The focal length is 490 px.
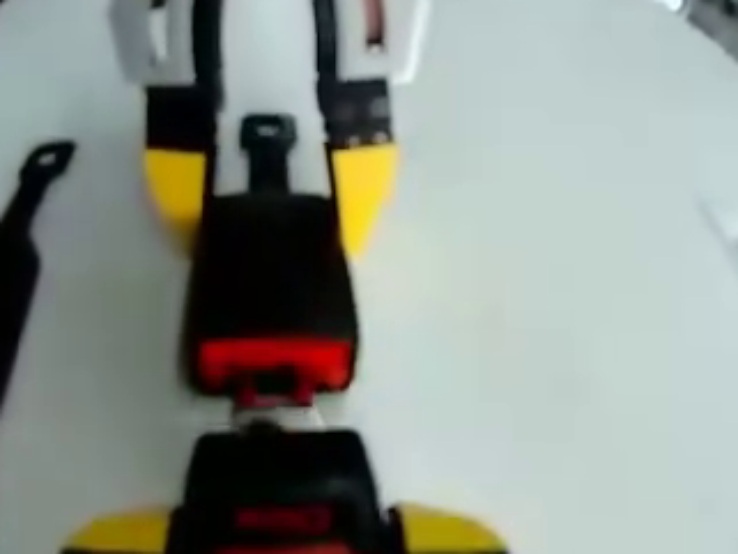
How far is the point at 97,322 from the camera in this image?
0.160m

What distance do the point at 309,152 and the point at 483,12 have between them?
34.2cm

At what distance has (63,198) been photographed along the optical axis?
0.197 m

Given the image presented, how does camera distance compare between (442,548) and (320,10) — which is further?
(320,10)

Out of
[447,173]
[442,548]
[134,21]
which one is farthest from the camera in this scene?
[447,173]

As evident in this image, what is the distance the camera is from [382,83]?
14.6 cm

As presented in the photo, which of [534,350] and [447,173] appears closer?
[534,350]

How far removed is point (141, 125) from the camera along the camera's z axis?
0.792 ft

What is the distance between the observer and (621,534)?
144 mm

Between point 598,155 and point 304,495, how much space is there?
29.6 cm

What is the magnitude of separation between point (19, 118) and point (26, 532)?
0.252 meters

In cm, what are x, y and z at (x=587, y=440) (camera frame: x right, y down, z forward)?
(8.7, 6.0, 16.7)

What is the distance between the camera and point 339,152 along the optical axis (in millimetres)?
155

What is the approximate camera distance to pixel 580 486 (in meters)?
0.155

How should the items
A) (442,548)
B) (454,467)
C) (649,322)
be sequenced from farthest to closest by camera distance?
(649,322) > (454,467) > (442,548)

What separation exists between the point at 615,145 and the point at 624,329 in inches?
6.89

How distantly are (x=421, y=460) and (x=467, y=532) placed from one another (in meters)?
0.057

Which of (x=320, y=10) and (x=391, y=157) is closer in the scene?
(x=320, y=10)

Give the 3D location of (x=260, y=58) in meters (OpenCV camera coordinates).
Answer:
(-0.068, -0.153, 0.307)

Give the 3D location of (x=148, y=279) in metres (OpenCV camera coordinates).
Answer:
(-0.086, 0.000, 0.176)

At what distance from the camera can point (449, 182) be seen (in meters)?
0.246

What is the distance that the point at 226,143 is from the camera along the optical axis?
9.36 inches

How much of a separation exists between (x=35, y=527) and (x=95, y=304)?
88 millimetres
